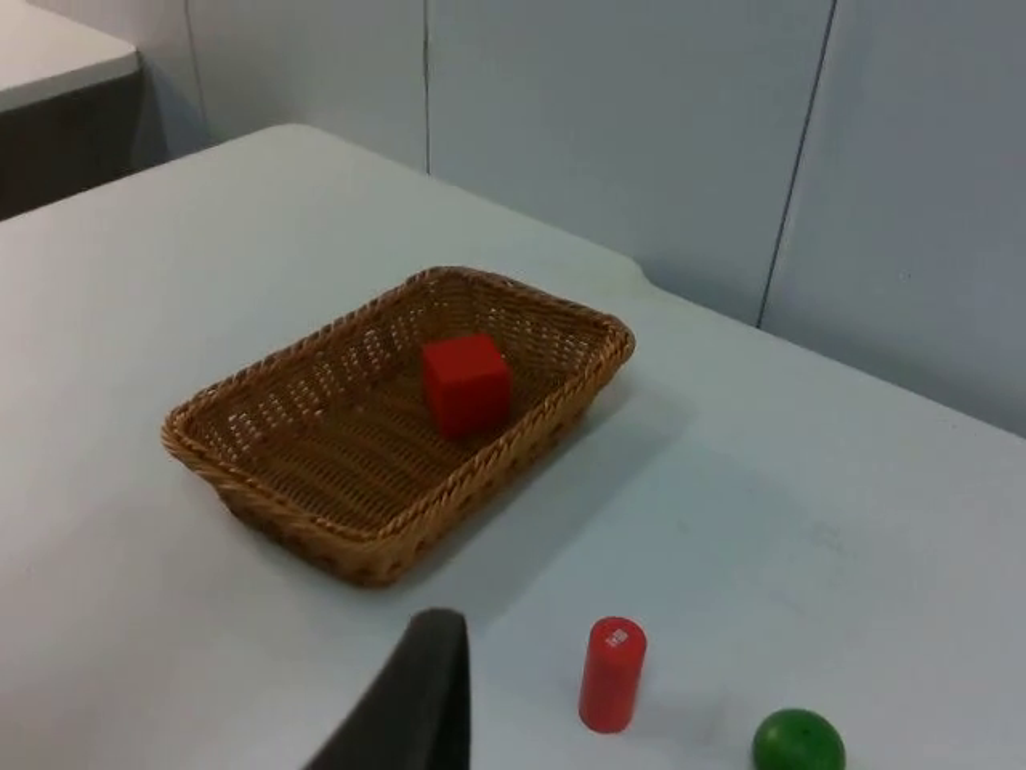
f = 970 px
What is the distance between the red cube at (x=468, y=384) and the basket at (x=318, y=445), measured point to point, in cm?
Roughly 11.3 cm in a straight line.

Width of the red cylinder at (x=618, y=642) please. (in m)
Roughly 0.027 m.

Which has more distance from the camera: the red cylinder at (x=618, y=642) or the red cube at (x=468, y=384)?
I think the red cube.

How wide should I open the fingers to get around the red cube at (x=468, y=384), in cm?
It measures about 6.0 cm.

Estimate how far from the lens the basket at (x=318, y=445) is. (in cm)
The depth is 66.3 cm.

